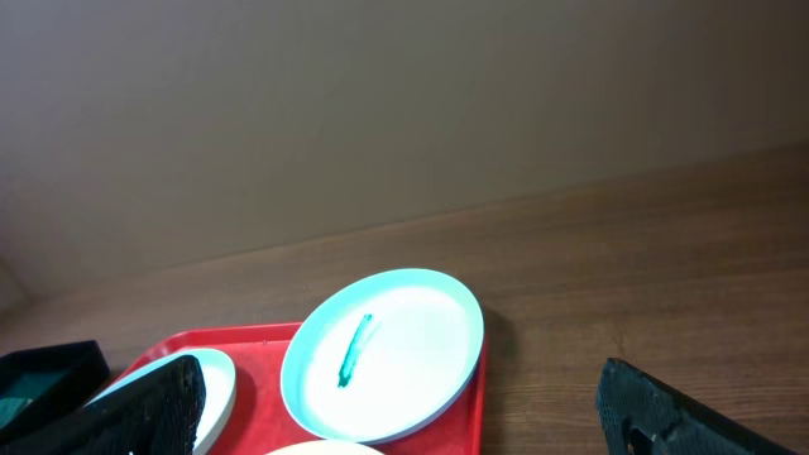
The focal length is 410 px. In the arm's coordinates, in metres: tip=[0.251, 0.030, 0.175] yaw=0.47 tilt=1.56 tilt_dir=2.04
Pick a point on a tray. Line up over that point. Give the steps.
Tray: at (253, 341)
Spot straight below the gripper: below the image
Gap right in the image ≈ -0.228 m
Gap up in the image ≈ 0.292 m
Image right, in the arm's axes = (cos(yaw), sin(yaw)) = (cos(0.47), sin(0.47)) = (0.892, 0.453)
Image up, in the arm's axes = (-sin(yaw), cos(yaw)) = (-0.453, 0.892)
Move = gap right × image right + gap up × image up = -0.228 × (0.892, 0.453) + 0.292 × (-0.453, 0.892) = (-0.336, 0.157) m
New position = tip + move = (0.251, 0.030) + (-0.336, 0.157) = (-0.085, 0.187) m
Distance to move = √((-0.336)² + 0.157²) = 0.371 m
Already lined up (within 0.02 m)? 0.371 ≥ 0.02, so no
